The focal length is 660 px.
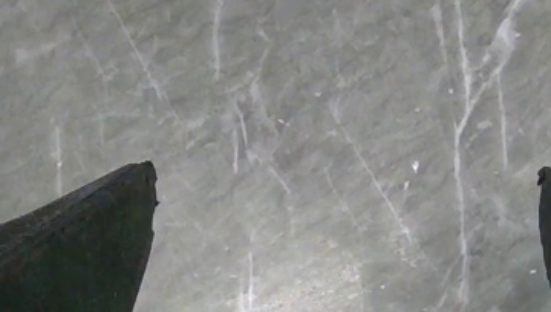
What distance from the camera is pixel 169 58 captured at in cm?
38.5

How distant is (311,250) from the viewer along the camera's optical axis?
403 mm

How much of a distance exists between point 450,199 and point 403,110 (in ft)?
0.204

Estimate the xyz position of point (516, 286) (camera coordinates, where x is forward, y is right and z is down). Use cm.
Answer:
(40.4, 15.1, 8.2)

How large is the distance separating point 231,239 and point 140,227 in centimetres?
25.6

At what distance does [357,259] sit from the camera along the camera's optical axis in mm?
403

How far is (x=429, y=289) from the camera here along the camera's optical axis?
1.331 ft

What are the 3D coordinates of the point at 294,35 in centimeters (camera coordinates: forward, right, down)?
(38.0, 1.2, -7.0)

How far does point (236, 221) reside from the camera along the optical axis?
40.1 cm

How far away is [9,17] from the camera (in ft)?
1.260

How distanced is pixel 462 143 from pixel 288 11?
0.130 m

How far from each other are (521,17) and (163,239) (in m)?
0.249

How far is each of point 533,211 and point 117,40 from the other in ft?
0.876

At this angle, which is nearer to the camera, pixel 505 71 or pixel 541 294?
pixel 505 71

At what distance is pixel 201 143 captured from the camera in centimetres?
39.3

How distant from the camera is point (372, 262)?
0.404 m

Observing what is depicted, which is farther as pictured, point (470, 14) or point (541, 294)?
point (541, 294)

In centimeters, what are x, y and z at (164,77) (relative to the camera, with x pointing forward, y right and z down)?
(38.7, -6.2, -4.6)

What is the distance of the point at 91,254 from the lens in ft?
0.404

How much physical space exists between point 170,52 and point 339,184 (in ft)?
0.405
